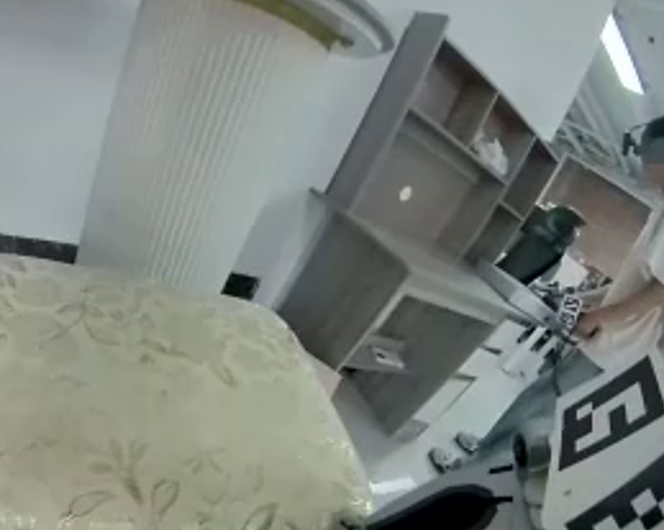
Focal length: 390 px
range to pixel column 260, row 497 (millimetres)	197
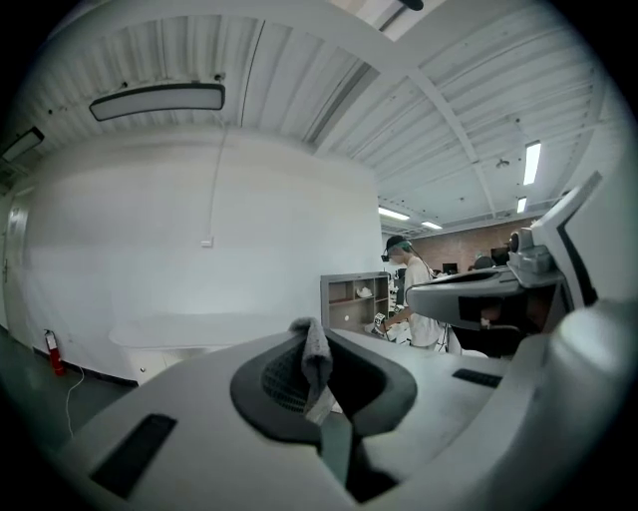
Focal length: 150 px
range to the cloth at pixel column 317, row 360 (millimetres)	76
